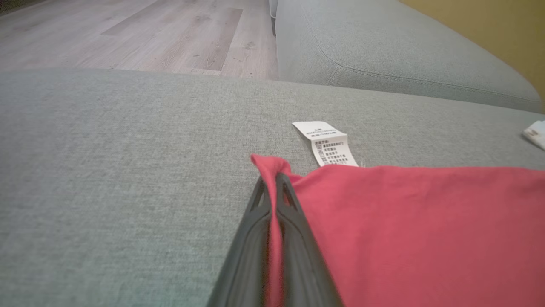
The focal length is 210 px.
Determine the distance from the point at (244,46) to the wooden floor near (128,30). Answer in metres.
0.70 metres

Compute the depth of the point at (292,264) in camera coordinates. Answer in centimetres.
6 centimetres

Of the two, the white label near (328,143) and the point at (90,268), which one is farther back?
The white label near (328,143)

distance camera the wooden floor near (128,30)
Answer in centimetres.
120 centimetres

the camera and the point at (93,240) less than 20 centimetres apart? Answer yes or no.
Yes

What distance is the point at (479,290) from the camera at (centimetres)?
8 centimetres

